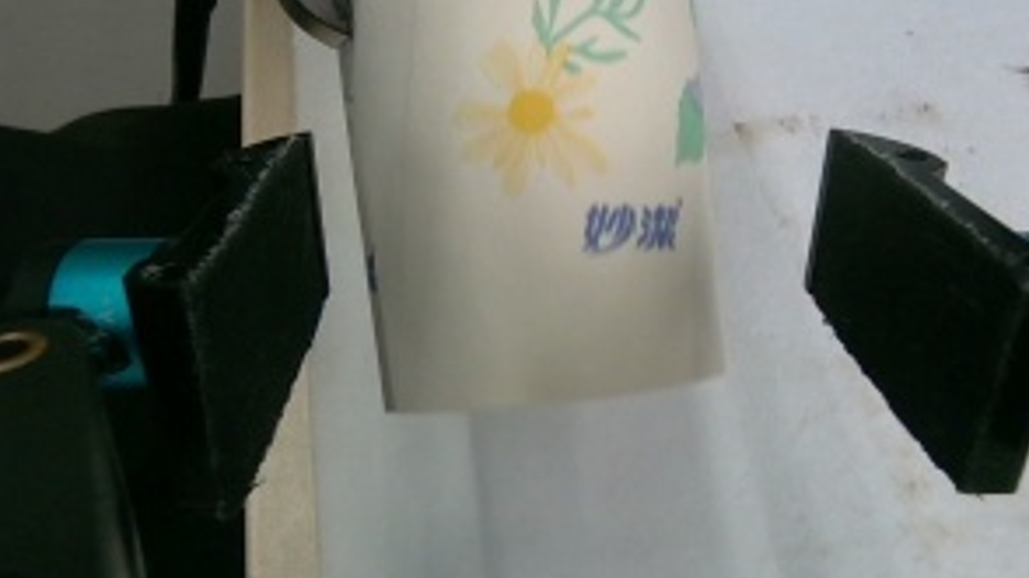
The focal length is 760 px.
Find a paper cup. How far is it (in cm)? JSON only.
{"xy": [526, 99], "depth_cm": 10.1}
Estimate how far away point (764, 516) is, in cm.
18.2
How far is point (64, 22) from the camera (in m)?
1.02
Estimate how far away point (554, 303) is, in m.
0.10
